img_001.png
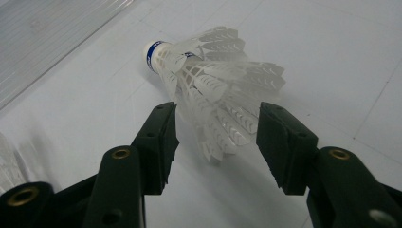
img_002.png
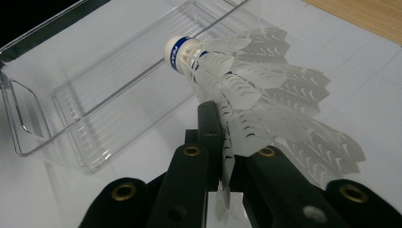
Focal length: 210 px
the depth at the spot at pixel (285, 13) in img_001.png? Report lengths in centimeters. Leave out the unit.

18.6

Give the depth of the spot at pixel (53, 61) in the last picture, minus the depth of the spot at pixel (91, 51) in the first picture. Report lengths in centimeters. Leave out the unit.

12.3

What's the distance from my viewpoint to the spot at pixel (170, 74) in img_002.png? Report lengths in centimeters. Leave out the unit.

26.5

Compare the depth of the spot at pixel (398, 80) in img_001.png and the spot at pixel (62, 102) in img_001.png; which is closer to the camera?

spot at pixel (398, 80) in img_001.png

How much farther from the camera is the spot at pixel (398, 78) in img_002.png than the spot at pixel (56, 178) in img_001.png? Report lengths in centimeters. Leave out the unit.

5.8

